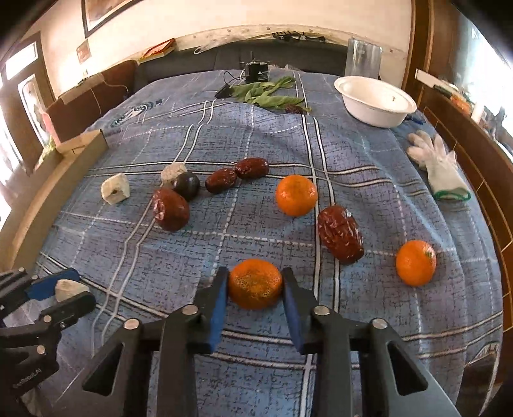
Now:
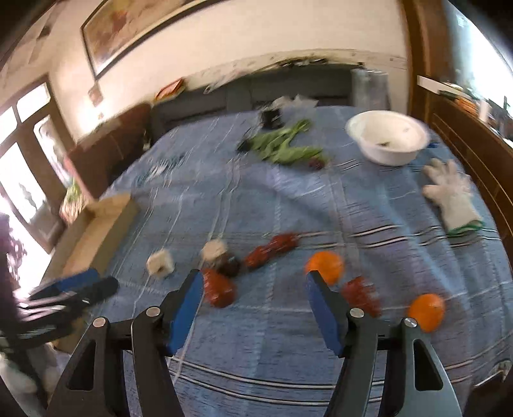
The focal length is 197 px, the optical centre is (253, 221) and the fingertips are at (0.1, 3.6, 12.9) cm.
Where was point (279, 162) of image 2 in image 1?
[257, 104]
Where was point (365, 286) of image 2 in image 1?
[343, 217]
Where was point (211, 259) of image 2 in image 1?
[168, 179]
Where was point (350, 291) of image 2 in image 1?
[327, 219]
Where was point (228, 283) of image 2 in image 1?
[182, 202]
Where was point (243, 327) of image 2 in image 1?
[193, 256]
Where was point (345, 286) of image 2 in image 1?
[320, 216]
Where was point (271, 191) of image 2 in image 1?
[244, 126]
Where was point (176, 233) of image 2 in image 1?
[139, 163]
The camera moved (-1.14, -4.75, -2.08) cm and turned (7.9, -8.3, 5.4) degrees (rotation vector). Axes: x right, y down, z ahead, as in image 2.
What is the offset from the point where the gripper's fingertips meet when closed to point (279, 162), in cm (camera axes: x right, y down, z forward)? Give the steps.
Same point in image 1: (257, 104)
Lens distortion: too large to triangulate
Depth ~ 31.3 cm
Right of the camera ~ 4.3 cm
Down from the camera ~ -9.7 cm
From the fingertips = (right, down, depth) - fingertips = (4.3, -9.7, 31.3) - (0.1, 3.6, 12.9) = (4.2, -13.3, 18.4) cm
Would the fingertips close on that exact spot? no
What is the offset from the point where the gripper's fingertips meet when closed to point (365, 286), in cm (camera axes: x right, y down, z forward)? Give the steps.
Same point in image 1: (343, 217)
Lens distortion: too large to triangulate
Depth ~ 13.8 cm
Right of the camera ~ 9.2 cm
Down from the camera ~ 5.4 cm
From the fingertips = (right, down, depth) - fingertips = (9.2, 5.4, 13.8) - (0.1, 3.6, 12.9) = (9.1, 1.8, 0.9) cm
Would the fingertips close on that exact spot? no
